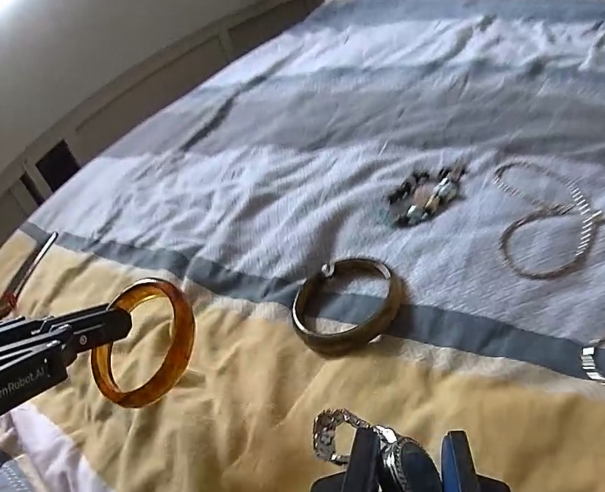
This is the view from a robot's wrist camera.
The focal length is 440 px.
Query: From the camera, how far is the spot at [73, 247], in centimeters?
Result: ~54.9 centimetres
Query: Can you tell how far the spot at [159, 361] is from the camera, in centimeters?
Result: ~30.3 centimetres
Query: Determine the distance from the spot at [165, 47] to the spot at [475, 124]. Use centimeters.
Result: ~145.6 centimetres
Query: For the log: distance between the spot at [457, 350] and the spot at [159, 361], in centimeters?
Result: ~20.9 centimetres
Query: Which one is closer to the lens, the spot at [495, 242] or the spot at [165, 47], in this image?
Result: the spot at [495, 242]
